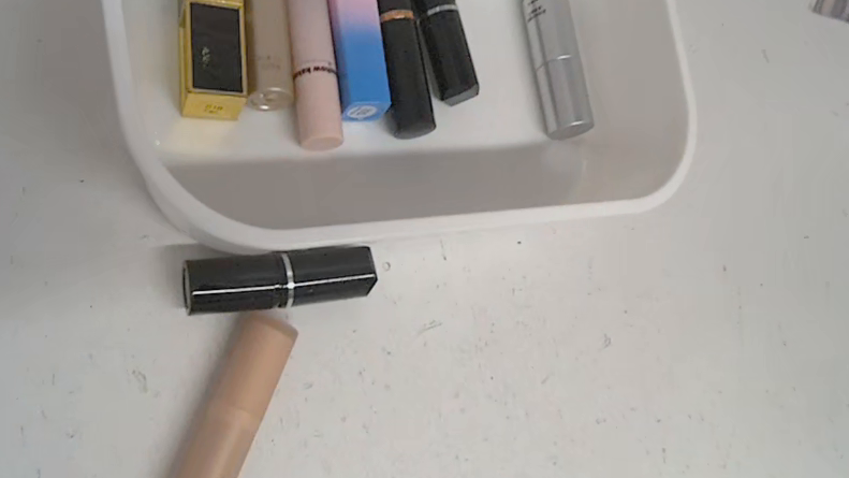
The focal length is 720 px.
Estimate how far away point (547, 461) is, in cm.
34.6
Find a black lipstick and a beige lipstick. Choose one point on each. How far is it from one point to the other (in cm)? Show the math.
Black lipstick: pixel (280, 279), depth ≈ 28.8 cm
Beige lipstick: pixel (223, 429), depth ≈ 27.8 cm
Difference across the image ≈ 5.8 cm
Depth difference = 28.8 - 27.8 = 1.0 cm
Straight-line distance = √(difference across the image² + depth difference²) = √(5.8² + 1.0²) = 5.9 cm
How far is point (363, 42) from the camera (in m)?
0.326
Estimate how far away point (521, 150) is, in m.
0.373
